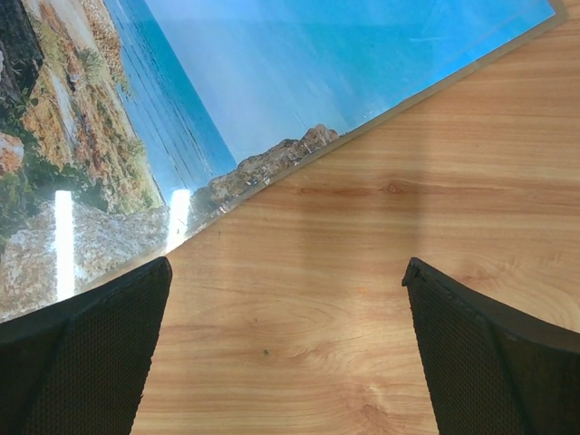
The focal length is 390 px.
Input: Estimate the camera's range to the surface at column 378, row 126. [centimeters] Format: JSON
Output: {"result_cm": 23}
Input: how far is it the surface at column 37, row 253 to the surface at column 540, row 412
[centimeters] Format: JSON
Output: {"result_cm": 28}
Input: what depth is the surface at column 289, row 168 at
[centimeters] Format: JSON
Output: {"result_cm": 23}
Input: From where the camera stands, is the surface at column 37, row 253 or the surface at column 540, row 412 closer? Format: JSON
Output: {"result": "surface at column 540, row 412"}
